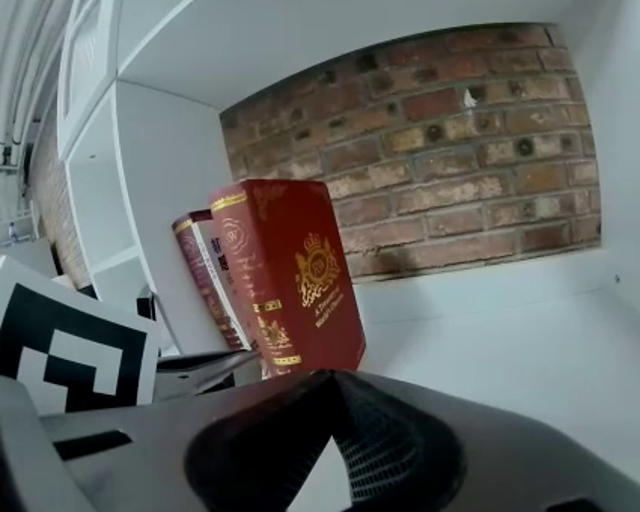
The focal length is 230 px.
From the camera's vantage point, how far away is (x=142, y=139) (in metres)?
0.27

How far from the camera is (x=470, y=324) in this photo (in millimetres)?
294

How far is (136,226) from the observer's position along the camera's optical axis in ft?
0.85

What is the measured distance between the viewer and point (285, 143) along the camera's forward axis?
1.583 ft

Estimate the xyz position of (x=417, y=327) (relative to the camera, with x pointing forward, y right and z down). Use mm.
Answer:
(333, 155, 114)

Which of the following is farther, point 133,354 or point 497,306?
point 497,306

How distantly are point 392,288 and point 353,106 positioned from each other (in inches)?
14.84

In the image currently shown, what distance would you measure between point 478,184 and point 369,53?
0.34 m

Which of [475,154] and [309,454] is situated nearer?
[309,454]

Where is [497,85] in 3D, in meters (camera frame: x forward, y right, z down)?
(0.302, 0.331, -0.329)

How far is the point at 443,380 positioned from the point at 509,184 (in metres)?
0.38

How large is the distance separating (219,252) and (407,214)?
1.142 ft

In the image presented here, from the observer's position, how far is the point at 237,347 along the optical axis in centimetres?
32.2

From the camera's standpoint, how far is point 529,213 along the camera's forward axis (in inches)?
13.51

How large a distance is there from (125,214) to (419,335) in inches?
18.75

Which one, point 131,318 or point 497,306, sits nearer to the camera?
point 131,318

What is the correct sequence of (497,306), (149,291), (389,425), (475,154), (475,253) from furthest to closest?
(475,253), (475,154), (497,306), (149,291), (389,425)

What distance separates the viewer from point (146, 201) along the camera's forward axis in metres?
0.28

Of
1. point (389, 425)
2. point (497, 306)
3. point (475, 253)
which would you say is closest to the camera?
point (389, 425)

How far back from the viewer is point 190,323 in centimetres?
30.8

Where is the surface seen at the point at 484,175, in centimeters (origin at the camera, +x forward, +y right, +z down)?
(36.0, 30.9, -15.6)

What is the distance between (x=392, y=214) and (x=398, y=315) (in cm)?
20.0

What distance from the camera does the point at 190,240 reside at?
0.29m
